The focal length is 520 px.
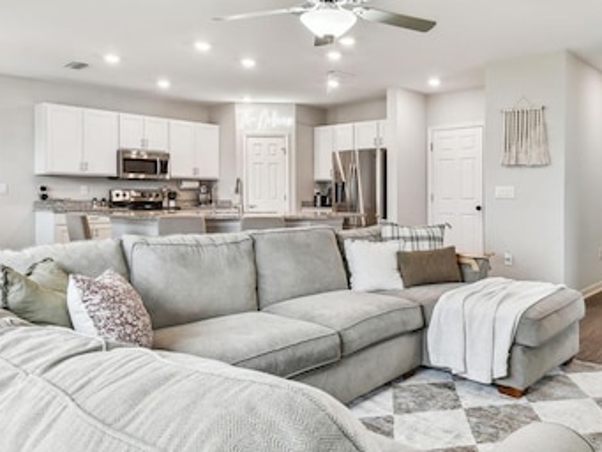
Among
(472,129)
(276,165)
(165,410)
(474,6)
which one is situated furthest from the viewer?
(276,165)

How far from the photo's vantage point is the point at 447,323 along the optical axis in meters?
3.11

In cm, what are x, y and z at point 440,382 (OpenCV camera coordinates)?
(85, 94, 311)

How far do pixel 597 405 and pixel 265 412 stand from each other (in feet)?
9.16

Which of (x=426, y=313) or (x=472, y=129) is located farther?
(x=472, y=129)

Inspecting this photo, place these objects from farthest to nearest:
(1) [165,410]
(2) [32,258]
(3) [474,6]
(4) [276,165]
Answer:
(4) [276,165], (3) [474,6], (2) [32,258], (1) [165,410]

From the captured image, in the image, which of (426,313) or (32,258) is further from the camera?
(426,313)

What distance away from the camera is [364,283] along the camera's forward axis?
354cm

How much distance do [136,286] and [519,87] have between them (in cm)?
432

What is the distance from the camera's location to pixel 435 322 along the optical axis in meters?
3.16

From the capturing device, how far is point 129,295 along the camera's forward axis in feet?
7.55

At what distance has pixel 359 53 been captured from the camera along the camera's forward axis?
5210 millimetres

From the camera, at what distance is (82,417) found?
657mm

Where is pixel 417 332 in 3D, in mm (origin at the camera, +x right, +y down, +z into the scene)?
(739, 665, 3234)

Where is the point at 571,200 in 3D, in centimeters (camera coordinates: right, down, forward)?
(275, -26, 502)

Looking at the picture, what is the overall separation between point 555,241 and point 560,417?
9.25ft

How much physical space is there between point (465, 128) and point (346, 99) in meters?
1.90

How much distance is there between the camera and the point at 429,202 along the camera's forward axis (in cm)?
719

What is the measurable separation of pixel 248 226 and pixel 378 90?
3076 millimetres

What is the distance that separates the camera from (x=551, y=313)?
9.45 feet

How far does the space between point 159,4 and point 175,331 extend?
2602mm

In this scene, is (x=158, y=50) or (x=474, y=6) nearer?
(x=474, y=6)

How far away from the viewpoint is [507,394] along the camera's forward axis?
2869mm
